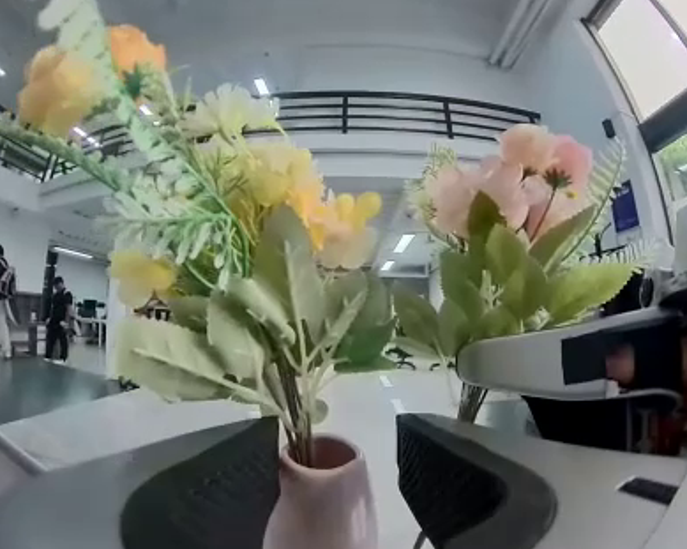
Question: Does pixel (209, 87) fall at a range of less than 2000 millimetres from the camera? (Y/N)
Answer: N

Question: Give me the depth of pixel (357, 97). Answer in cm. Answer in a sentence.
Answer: The camera sees pixel (357, 97) at a depth of 275.9 centimetres.

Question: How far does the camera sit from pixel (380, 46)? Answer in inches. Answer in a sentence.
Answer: The z-distance from the camera to pixel (380, 46) is 115.8 inches.

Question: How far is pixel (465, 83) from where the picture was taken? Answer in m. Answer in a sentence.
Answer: The camera is separated from pixel (465, 83) by 2.752 metres.

